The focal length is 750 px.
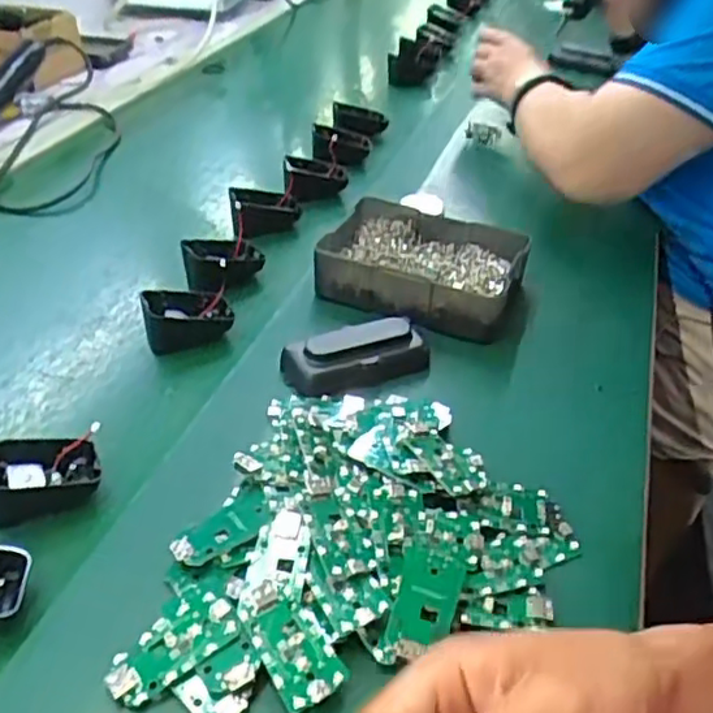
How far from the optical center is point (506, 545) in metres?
0.431

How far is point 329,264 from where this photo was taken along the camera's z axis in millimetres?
608

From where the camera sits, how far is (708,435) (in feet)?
2.678

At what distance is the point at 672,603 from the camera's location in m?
0.683

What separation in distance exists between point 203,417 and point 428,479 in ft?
0.554

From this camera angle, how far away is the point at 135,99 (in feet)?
3.624

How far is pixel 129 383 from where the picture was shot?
1.830 ft

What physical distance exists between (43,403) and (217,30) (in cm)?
98.4

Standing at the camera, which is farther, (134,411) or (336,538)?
(134,411)

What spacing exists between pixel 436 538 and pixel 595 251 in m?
0.394

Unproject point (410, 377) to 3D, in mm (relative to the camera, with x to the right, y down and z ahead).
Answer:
(40, 16, 560)

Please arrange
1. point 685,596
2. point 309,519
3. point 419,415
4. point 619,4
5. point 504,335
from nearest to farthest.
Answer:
point 309,519 < point 419,415 < point 504,335 < point 685,596 < point 619,4

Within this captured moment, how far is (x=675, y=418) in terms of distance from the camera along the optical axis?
2.668 ft

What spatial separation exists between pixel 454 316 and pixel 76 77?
2.563ft

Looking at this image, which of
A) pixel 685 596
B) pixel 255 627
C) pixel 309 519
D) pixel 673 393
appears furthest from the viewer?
pixel 673 393

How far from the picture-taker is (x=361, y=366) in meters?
0.544

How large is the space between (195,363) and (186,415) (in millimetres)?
61

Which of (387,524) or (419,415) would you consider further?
(419,415)

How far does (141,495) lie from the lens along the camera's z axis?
460 mm

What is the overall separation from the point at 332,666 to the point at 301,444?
0.482ft

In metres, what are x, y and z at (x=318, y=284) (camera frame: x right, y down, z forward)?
(-0.032, -0.060, 0.628)

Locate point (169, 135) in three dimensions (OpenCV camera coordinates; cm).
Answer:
(-28.2, -33.4, 113.5)

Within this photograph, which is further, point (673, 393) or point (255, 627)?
point (673, 393)
